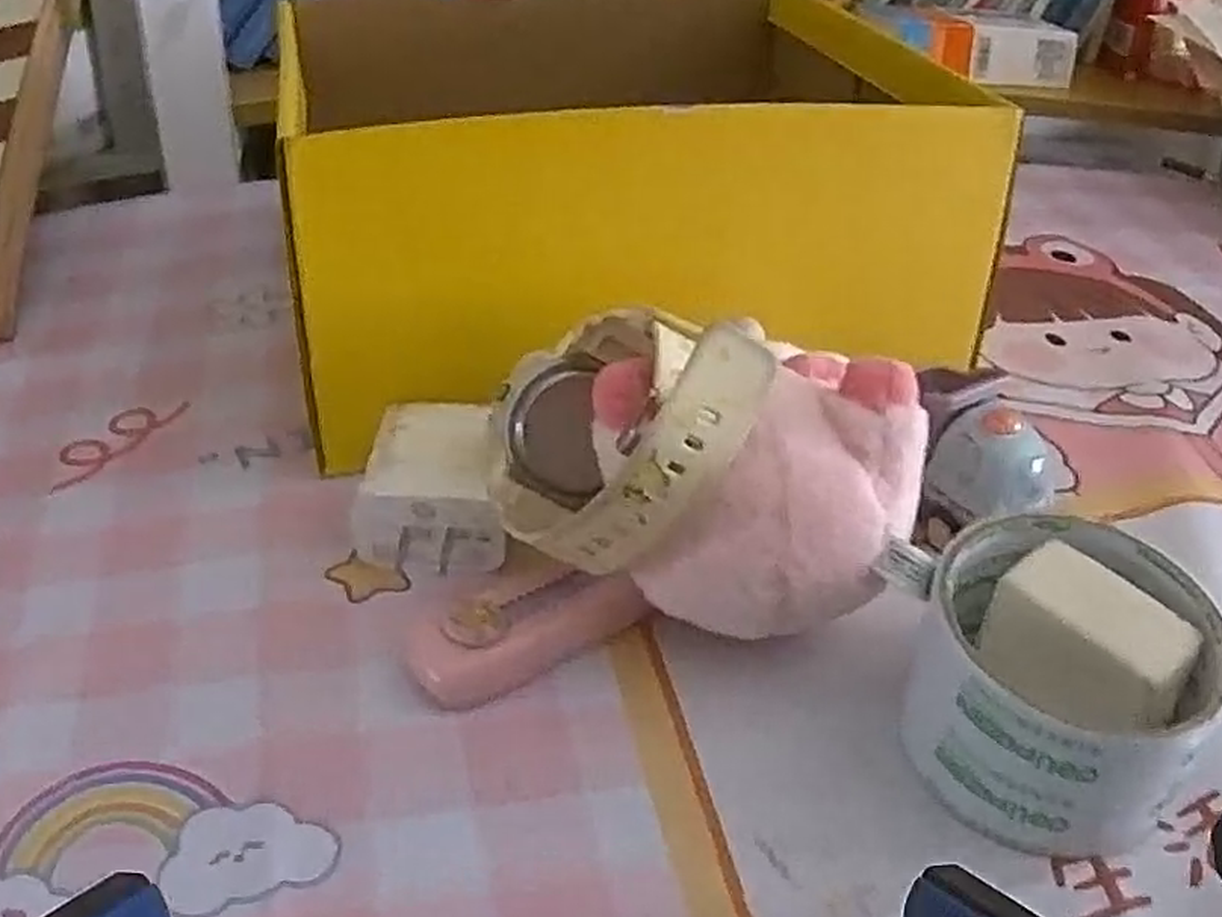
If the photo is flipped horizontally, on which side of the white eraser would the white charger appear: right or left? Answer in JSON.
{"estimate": "right"}
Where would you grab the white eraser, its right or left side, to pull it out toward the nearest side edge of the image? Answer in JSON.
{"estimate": "right"}
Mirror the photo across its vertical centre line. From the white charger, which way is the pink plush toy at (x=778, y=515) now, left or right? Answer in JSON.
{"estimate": "left"}
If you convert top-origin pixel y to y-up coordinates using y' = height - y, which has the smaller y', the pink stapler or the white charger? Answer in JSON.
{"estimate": "the pink stapler"}
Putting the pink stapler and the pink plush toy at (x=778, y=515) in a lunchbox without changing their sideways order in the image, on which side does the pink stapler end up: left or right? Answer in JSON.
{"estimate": "left"}
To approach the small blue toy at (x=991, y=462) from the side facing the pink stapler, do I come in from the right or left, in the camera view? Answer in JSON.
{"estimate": "left"}
